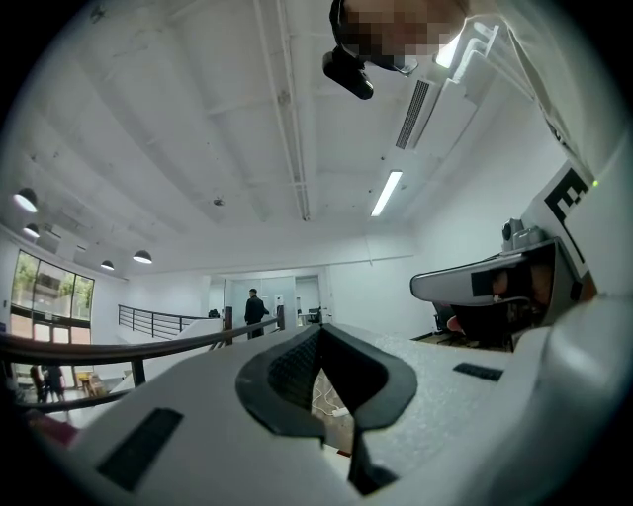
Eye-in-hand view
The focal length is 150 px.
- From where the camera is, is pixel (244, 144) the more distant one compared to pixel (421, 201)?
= Nope
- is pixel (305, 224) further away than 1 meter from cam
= Yep
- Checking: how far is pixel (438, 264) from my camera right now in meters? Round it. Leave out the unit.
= 2.3
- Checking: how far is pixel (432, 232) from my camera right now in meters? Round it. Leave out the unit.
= 2.4
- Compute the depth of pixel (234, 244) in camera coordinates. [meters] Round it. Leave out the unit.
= 2.9
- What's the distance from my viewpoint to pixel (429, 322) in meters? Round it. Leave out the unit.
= 2.4
